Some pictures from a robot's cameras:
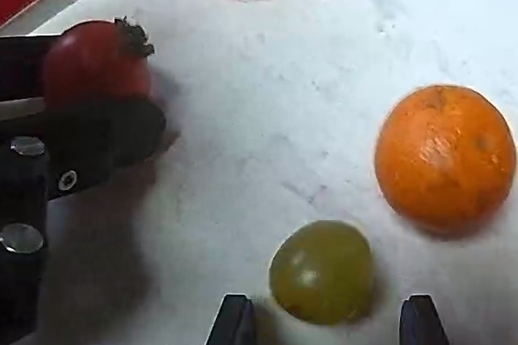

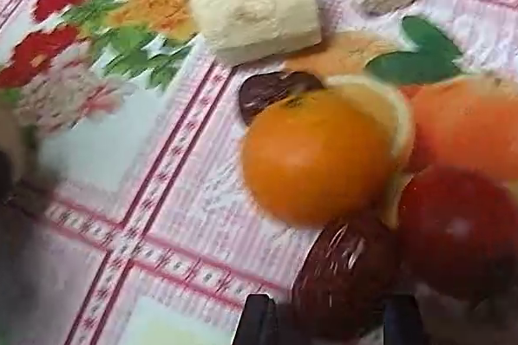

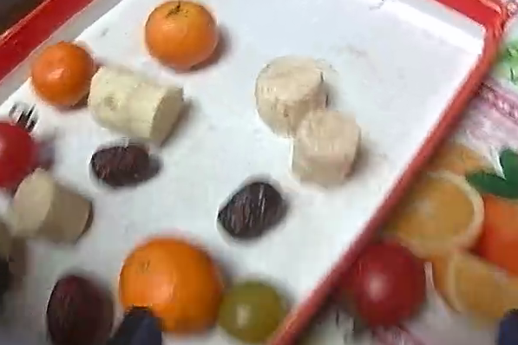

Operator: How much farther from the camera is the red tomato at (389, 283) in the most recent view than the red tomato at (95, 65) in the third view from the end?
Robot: 4.7 cm
